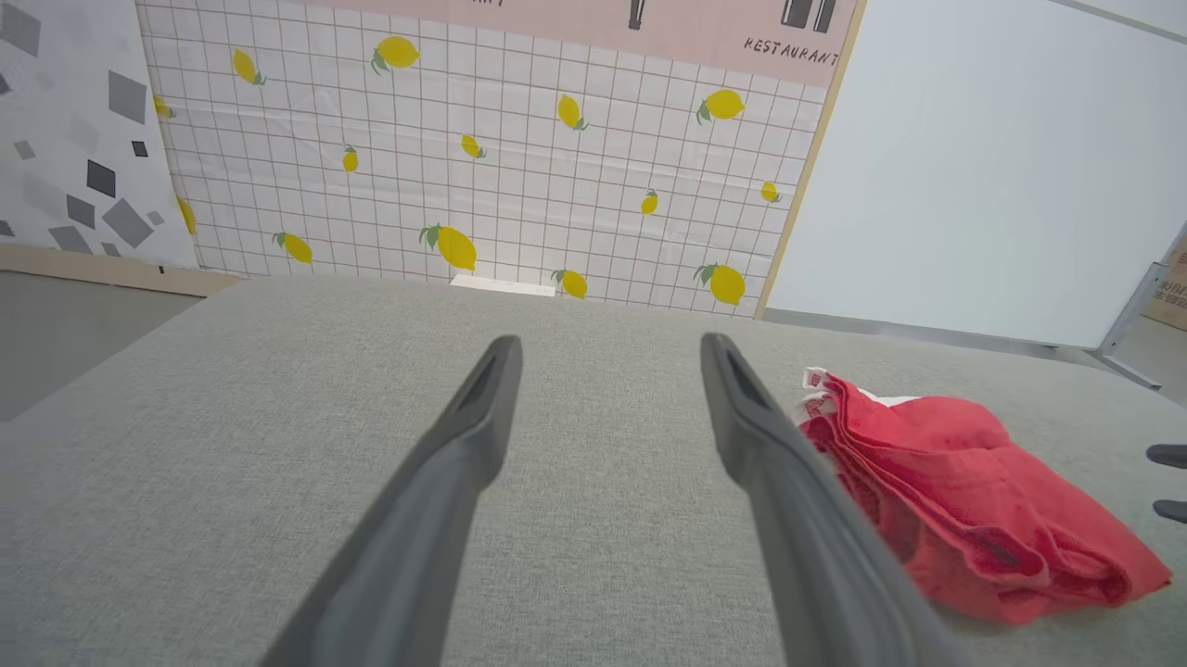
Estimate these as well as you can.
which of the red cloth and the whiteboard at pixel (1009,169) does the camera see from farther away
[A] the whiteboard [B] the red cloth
A

